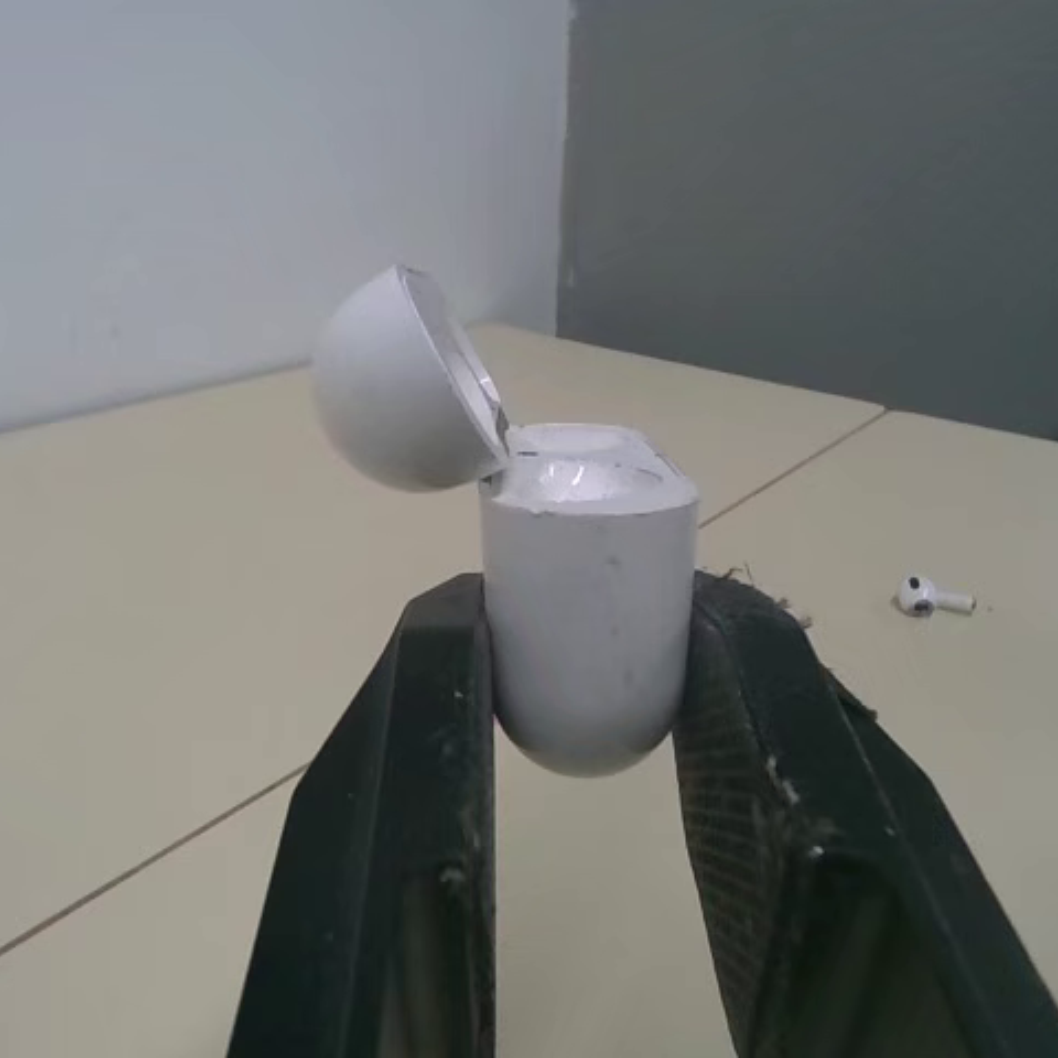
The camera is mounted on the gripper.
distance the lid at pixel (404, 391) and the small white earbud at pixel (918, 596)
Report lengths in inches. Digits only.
12.6
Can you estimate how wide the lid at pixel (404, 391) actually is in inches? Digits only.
0.6
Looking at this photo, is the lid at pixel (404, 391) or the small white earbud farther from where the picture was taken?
small white earbud
